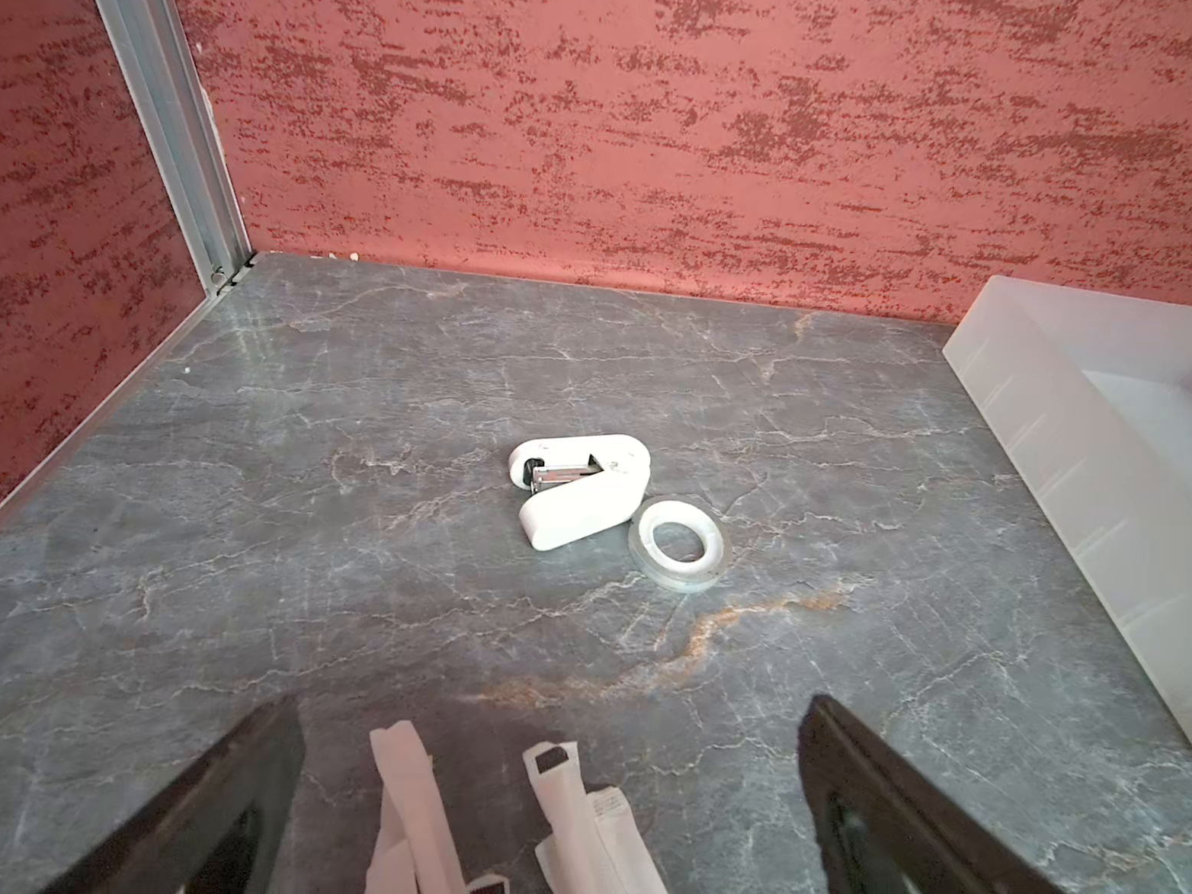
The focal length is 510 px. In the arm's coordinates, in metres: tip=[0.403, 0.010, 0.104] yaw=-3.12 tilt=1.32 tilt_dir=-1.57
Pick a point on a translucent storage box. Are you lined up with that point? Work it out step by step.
Translucent storage box: at (1147, 501)
Going straight down, the gripper lands at: (518, 856)
Offset right in the picture ≈ 0.270 m
Offset up in the picture ≈ 0.112 m
Picture right, in the arm's axes = (cos(yaw), sin(yaw)) = (cos(-3.12), sin(-3.12)) = (-1.000, -0.022)
Picture up, in the arm's axes = (-sin(yaw), cos(yaw)) = (0.022, -1.000)
Move = offset right × picture right + offset up × picture up = 0.270 × (-1.000, -0.022) + 0.112 × (0.022, -1.000) = (-0.268, -0.118) m
New position = tip + move = (0.403, 0.010) + (-0.268, -0.118) = (0.135, -0.108) m
Distance to move = √((-0.268)² + (-0.118)²) = 0.293 m
Lined up (within 0.02 m)? 0.293 ≥ 0.02, so no
